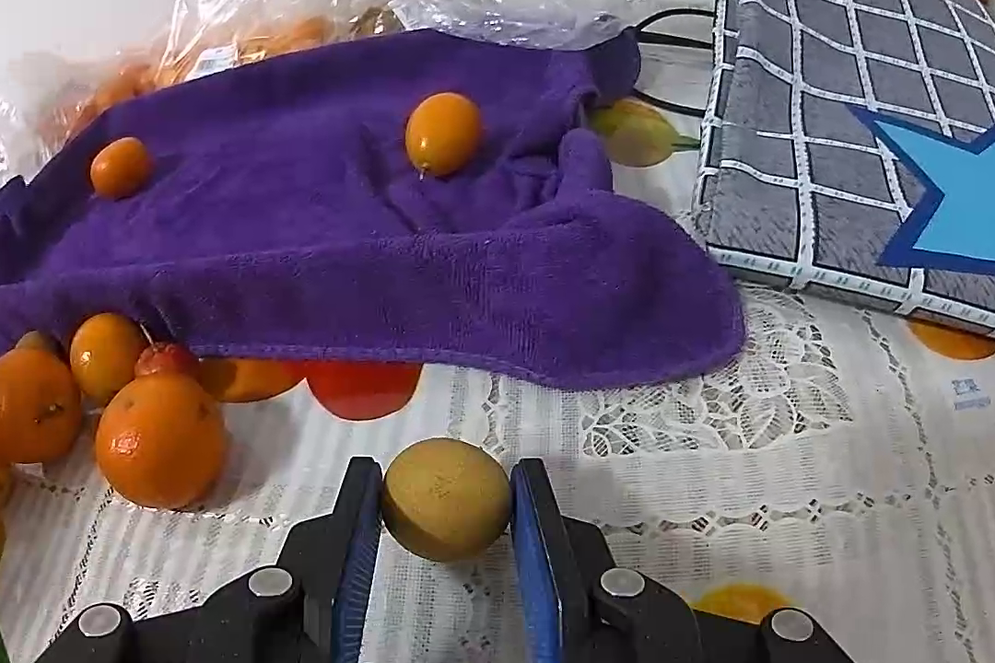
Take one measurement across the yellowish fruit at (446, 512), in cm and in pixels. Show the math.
Real size ≈ 2.5 cm
Endpoints: (446, 437), (446, 563)
Size in pixels = 563 - 437 = 126 px
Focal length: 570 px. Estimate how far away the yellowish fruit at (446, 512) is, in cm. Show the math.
Distance from the camera = focal length × real size / size in pixels = 570 × 2.5 / 126 = 11.3 cm
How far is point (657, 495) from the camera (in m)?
0.13
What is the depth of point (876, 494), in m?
0.11
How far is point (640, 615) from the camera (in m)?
0.07
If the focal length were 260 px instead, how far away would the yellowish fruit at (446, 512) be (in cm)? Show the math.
Distance from the camera = focal length × real size / size in pixels = 260 × 2.5 / 126 = 5.2 cm
